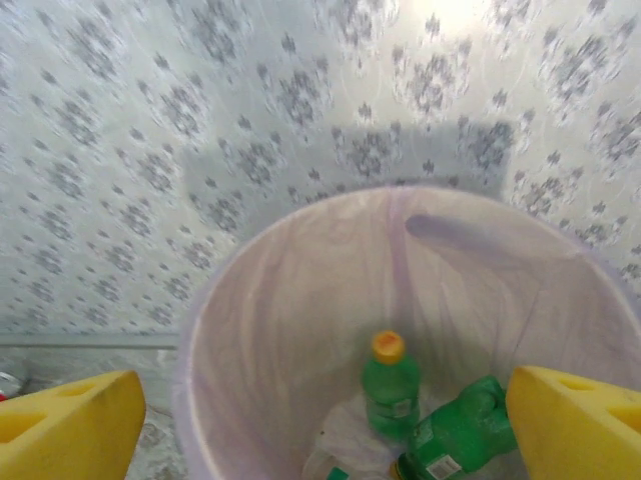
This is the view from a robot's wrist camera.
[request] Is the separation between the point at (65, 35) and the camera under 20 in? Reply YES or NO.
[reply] YES.
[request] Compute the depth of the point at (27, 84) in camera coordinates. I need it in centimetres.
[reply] 36.9
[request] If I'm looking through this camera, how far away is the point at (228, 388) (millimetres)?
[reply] 274
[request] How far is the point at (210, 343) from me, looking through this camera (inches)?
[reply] 10.3
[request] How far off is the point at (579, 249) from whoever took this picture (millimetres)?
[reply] 249
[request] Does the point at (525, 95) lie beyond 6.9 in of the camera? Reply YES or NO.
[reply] YES.
